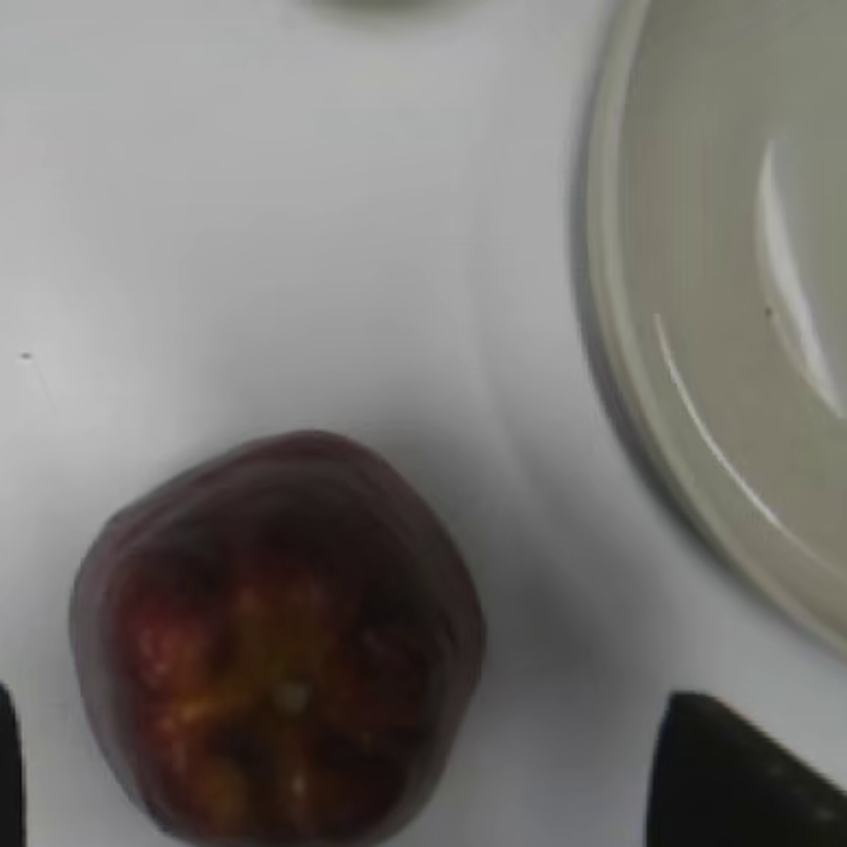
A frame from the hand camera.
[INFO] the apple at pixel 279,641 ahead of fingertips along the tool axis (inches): 1.2
